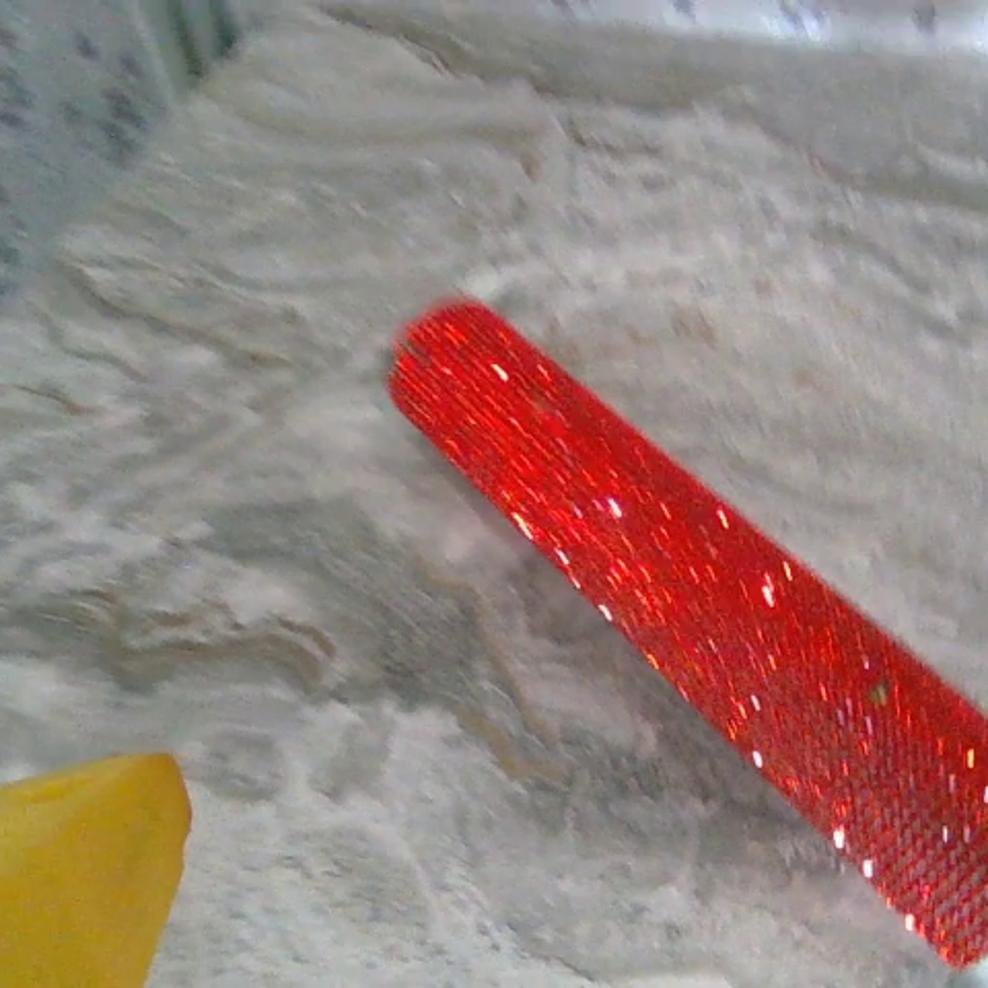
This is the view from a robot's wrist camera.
How far does the glittery red stick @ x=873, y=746 sit from the gripper fingertips? In centimetres, please.

7.5 centimetres

